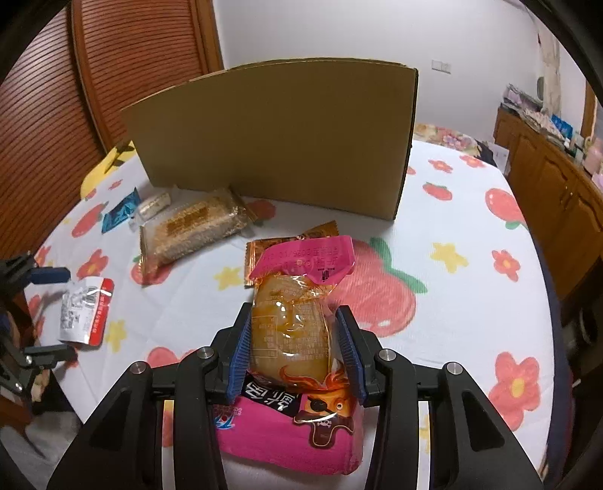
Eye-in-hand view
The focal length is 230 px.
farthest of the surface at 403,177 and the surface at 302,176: surface at 302,176
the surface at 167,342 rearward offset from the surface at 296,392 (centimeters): 3.9
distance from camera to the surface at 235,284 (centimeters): 15.4
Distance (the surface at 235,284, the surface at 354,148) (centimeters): 12.4
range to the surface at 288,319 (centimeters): 9.6
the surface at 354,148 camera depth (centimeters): 14.6
